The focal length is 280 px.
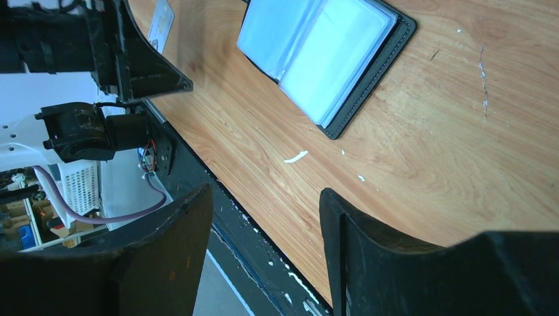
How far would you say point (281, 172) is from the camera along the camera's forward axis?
29.7cm

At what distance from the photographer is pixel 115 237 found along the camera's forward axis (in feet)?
0.259

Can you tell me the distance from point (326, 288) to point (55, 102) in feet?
2.470

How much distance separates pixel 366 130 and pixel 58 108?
43.5 cm

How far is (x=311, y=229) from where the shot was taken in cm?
28.2

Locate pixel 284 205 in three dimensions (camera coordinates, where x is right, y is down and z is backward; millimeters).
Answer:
(8, 53, -304)

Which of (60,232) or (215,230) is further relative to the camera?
(60,232)

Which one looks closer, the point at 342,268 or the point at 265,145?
the point at 342,268

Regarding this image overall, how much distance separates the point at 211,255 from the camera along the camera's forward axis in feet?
1.432

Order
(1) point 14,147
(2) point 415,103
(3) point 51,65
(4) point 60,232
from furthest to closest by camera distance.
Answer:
(4) point 60,232, (1) point 14,147, (3) point 51,65, (2) point 415,103

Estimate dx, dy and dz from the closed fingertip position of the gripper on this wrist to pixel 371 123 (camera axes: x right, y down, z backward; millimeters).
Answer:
(79, -43, -68)

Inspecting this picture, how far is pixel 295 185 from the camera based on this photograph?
0.287 metres

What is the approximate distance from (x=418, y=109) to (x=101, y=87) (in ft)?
0.969

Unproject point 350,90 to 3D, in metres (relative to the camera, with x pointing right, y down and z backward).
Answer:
(0.056, -0.050, -0.216)

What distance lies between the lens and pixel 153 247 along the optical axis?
0.259 feet

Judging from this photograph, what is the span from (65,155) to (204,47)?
258 millimetres

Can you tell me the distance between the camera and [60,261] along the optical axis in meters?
0.045

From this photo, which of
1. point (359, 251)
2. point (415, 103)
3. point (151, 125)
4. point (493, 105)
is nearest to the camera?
point (359, 251)

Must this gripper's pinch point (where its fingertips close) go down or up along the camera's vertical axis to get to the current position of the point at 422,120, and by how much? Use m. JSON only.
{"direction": "up", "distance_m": 0.042}

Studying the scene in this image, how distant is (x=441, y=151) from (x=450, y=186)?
2.4 cm

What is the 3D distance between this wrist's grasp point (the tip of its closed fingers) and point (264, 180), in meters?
0.171

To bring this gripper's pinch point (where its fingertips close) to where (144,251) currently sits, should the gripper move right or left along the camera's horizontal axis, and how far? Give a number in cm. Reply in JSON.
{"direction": "left", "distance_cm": 2.9}

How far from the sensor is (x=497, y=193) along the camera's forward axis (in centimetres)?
16.8

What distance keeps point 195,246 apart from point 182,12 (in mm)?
358

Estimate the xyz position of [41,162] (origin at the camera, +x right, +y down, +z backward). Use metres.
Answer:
(-0.332, 0.008, -0.396)

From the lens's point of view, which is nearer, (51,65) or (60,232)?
(51,65)

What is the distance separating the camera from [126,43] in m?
0.277
